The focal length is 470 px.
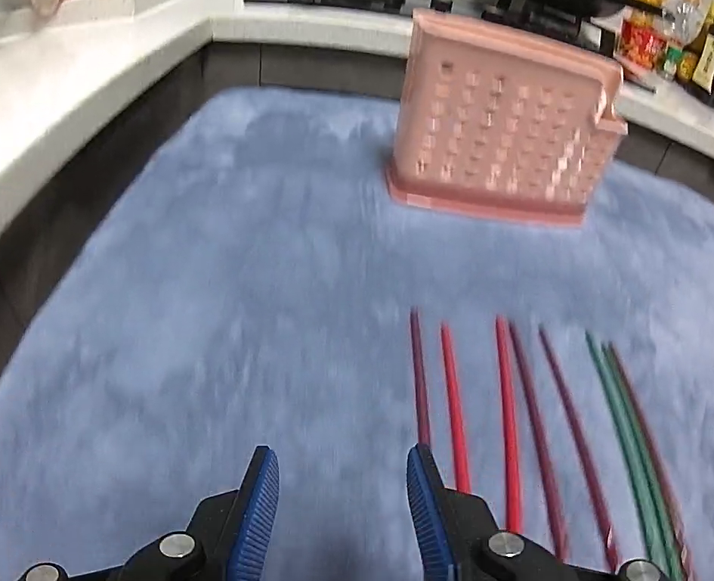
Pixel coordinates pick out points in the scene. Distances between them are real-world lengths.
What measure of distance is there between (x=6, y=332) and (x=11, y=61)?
43.5 cm

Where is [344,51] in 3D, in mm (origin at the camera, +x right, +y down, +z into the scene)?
(-15, -364, 642)

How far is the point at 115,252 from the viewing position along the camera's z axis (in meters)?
0.298

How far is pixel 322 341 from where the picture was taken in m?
0.266

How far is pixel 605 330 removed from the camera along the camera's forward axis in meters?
0.305

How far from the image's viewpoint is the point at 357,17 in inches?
25.18

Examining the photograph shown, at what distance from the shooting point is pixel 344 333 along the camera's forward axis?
27.2 centimetres

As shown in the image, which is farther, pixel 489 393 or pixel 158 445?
pixel 489 393

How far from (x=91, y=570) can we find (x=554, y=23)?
1.092 meters

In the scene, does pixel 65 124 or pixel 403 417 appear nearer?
pixel 403 417

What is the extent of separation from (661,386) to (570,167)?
0.187 meters

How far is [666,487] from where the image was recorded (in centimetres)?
22.0

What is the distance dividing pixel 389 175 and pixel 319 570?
311 millimetres

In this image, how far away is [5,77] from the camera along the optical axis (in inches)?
16.07

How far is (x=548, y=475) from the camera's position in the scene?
0.721 ft

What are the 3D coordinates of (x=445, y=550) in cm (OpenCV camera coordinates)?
(1.7, 4.7, 7.4)

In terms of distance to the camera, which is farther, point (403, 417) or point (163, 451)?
point (403, 417)

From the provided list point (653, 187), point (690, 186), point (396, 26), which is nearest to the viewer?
point (653, 187)

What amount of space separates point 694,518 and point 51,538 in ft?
1.190

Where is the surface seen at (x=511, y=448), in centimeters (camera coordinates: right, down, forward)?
(8.4, 8.3, 22.9)

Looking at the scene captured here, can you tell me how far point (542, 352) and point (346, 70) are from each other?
0.555 meters

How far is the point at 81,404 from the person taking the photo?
216 mm

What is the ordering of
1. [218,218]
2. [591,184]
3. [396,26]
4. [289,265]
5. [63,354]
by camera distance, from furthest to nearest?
1. [396,26]
2. [591,184]
3. [218,218]
4. [289,265]
5. [63,354]
